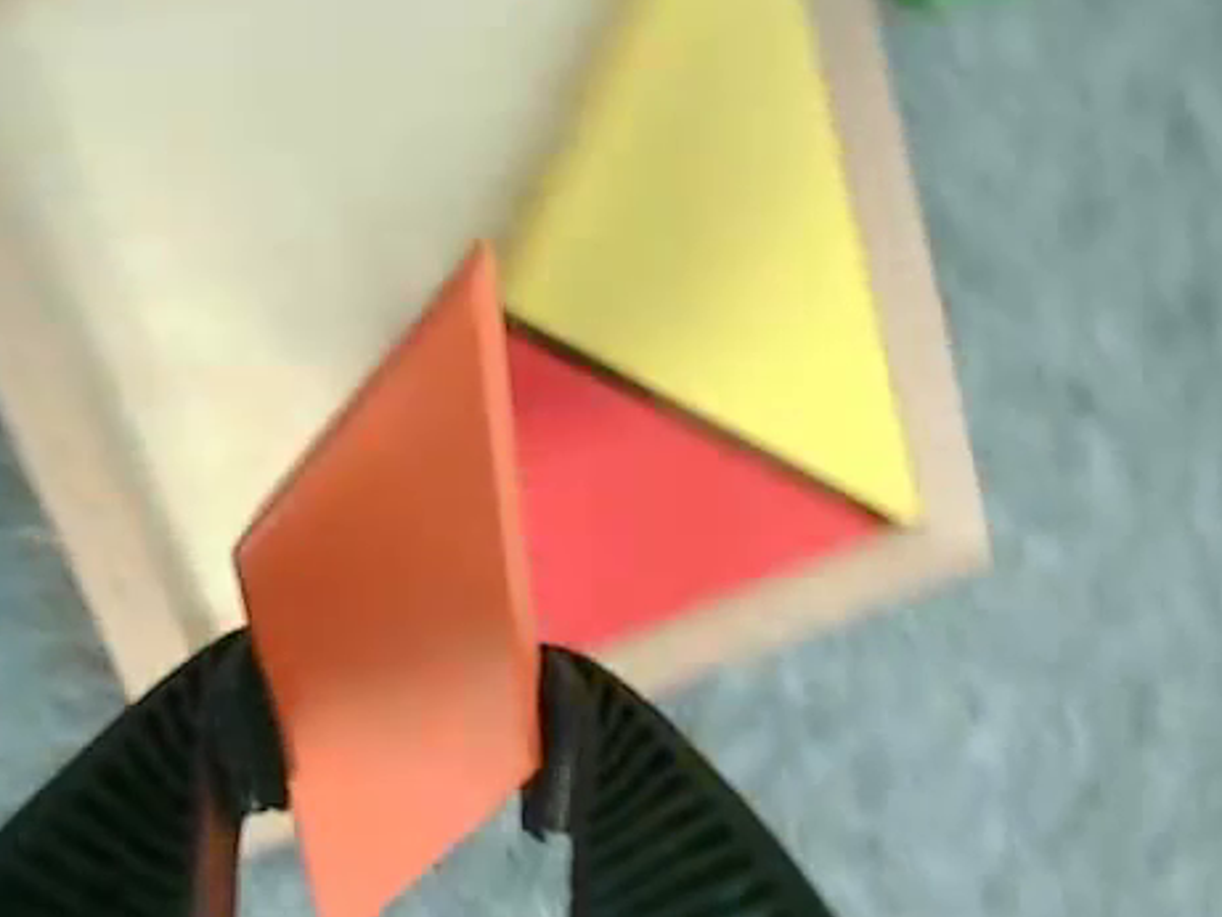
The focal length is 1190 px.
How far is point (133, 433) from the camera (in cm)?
15.4
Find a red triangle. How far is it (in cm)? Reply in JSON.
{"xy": [653, 515], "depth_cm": 16.3}
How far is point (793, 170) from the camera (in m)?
0.157
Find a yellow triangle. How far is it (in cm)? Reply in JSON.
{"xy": [690, 250], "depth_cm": 15.6}
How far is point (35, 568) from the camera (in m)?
0.158
